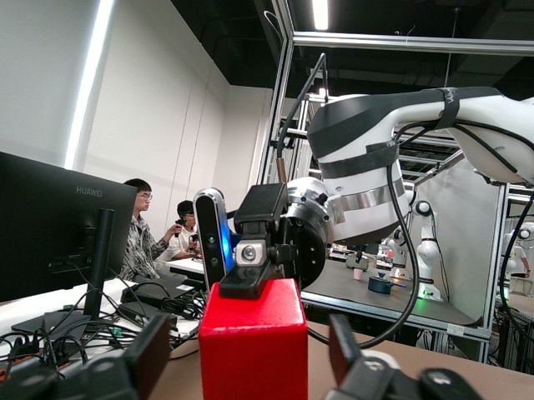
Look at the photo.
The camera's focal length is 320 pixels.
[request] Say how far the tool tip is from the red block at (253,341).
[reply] 0.8 inches
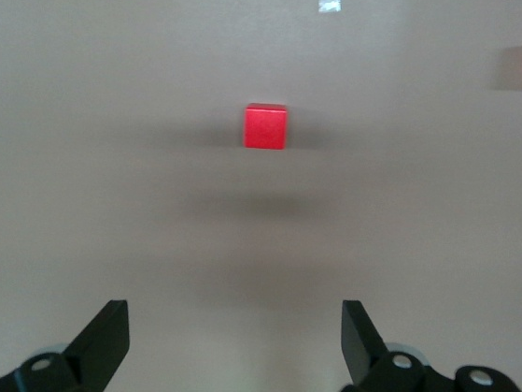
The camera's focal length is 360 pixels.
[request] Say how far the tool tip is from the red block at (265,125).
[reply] 11.5 inches
